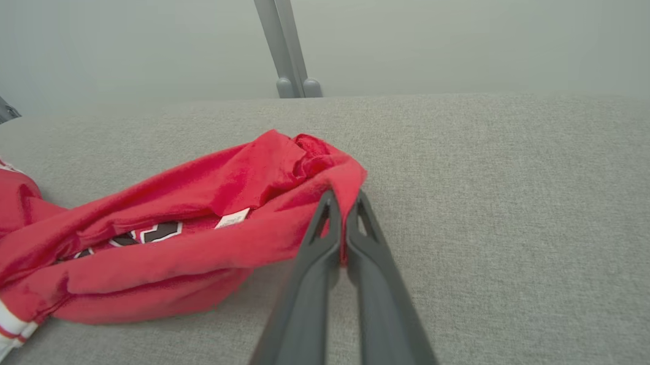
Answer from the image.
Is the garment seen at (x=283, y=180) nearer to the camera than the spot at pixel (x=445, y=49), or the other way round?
Between the spot at pixel (x=445, y=49) and the garment seen at (x=283, y=180), the one more in the foreground is the garment seen at (x=283, y=180).
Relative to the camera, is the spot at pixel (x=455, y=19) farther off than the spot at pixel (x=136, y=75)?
No.
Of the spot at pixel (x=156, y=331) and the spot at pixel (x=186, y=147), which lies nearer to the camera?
Out of the spot at pixel (x=156, y=331) and the spot at pixel (x=186, y=147), closest to the camera is the spot at pixel (x=156, y=331).
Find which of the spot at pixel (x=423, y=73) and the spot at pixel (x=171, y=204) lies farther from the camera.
Comparing the spot at pixel (x=423, y=73) with the spot at pixel (x=171, y=204), the object at greater depth is the spot at pixel (x=423, y=73).
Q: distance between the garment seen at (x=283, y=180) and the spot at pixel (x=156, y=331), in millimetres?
The distance of the garment seen at (x=283, y=180) from the spot at pixel (x=156, y=331) is about 133 millimetres.
